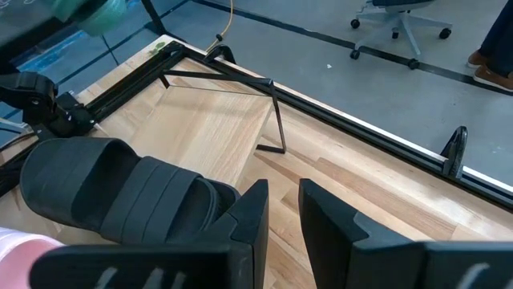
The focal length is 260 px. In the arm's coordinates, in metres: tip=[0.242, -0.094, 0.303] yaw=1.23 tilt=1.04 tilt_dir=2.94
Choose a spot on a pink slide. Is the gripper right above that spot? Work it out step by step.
Pink slide: at (24, 246)
Going straight down, the gripper lands: below the image
Error right in the image ≈ -0.240 m
Error up in the image ≈ 0.016 m
Image right, in the arm's axes = (cos(yaw), sin(yaw)) = (cos(1.23), sin(1.23)) = (0.334, 0.942)
Image up, in the arm's axes = (-sin(yaw), cos(yaw)) = (-0.942, 0.334)
Move = error right × image right + error up × image up = -0.240 × (0.334, 0.942) + 0.016 × (-0.942, 0.334) = (-0.095, -0.221) m
New position = tip + move = (0.242, -0.094) + (-0.095, -0.221) = (0.147, -0.315) m
Length of the move = √((-0.095)² + (-0.221)²) = 0.241 m
Lined up (within 0.02 m)? 0.241 ≥ 0.02, so no
